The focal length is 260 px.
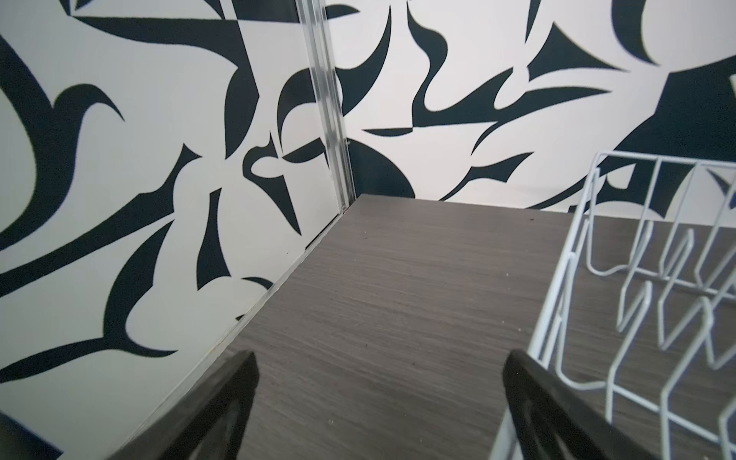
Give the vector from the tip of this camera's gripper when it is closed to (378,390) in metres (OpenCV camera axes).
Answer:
(0.002, 0.086, 0.126)

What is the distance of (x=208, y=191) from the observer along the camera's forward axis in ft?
1.035

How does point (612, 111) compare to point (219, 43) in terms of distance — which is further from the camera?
point (612, 111)

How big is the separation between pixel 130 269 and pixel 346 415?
0.247 meters

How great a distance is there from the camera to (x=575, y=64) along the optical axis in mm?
353

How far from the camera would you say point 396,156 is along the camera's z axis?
0.515 m

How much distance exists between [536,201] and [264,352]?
46.8 cm

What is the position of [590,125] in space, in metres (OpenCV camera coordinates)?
(0.317, -0.133, 0.378)

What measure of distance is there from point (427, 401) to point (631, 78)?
0.452m

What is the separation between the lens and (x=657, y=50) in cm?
31.8

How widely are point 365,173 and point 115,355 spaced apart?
1.461ft

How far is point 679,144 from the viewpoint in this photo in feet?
1.149

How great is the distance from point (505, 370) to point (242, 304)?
14.99 inches

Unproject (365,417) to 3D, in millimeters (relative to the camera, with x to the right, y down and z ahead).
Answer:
(-7, 147, 205)

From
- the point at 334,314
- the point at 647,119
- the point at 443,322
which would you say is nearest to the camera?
the point at 443,322

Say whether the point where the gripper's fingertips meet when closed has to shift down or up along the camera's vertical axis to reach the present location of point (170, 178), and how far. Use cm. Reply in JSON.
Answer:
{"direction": "up", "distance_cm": 9.4}

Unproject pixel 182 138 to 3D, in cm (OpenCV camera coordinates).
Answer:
(-21.3, -8.6, 28.3)

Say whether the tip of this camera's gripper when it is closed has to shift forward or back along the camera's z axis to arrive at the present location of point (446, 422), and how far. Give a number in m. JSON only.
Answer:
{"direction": "forward", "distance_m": 0.101}

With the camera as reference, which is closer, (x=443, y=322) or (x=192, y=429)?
(x=192, y=429)

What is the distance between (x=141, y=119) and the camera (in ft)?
0.817

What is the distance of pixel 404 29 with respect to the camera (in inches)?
16.03

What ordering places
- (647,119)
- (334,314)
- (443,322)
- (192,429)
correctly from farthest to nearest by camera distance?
(647,119) → (334,314) → (443,322) → (192,429)

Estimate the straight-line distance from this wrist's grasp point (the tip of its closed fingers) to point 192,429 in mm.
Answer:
57

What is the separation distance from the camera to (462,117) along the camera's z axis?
0.438 meters

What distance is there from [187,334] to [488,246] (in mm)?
401

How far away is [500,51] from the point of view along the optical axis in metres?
0.377
